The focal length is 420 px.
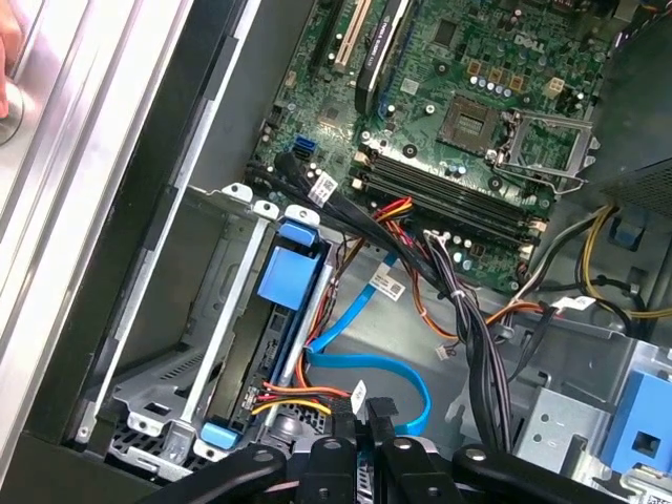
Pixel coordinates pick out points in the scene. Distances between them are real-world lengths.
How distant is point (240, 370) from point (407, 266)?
0.14 metres

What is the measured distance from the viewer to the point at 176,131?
189 millimetres

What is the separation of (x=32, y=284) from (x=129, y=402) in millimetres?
240

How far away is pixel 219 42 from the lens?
0.19 m

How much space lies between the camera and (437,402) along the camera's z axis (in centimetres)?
35.2

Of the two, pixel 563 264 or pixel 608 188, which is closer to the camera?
pixel 608 188

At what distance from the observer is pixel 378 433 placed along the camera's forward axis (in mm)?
128

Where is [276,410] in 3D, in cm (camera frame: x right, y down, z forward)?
(-2.9, 7.8, 21.1)

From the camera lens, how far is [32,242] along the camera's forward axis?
14.51 inches

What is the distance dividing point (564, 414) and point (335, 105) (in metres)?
0.27

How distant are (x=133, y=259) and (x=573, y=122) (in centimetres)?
32.7

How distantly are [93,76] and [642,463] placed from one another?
47.4cm

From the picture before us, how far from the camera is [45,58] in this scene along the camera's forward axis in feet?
1.22

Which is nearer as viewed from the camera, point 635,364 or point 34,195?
point 635,364

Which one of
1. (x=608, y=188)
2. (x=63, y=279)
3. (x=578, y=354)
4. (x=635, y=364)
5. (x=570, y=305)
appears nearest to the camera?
(x=635, y=364)

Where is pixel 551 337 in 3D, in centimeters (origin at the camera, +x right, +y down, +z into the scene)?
(13.9, 5.1, 26.3)

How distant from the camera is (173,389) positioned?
0.24 metres

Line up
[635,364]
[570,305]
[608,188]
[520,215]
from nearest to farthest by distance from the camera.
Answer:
[635,364] < [570,305] < [608,188] < [520,215]

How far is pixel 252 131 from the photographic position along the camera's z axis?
306 millimetres

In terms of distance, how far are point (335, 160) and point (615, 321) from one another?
24.5 cm

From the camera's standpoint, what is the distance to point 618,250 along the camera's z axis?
1.136ft

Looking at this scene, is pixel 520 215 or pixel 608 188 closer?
pixel 608 188

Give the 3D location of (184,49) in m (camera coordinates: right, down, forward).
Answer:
(-0.069, -0.095, 0.190)
